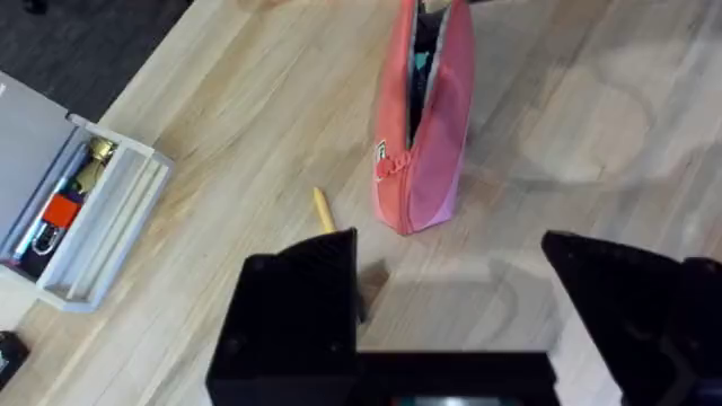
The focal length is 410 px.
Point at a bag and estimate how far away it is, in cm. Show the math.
Position in the image: (417, 97)
Opposite edges: (377, 109), (467, 122)
Size in the image = sqrt((467 - 377)^2 + (122 - 109)^2) = 91 px
Actual size ≈ 8.3 cm
Distance from the camera = focal length * actual size / size in the image = 410 * 8.3 / 91 = 37.4 cm
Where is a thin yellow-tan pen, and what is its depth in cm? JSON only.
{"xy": [322, 204], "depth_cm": 42.6}
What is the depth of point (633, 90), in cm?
41.4
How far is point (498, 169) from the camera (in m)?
0.414
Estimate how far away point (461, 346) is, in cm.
37.7
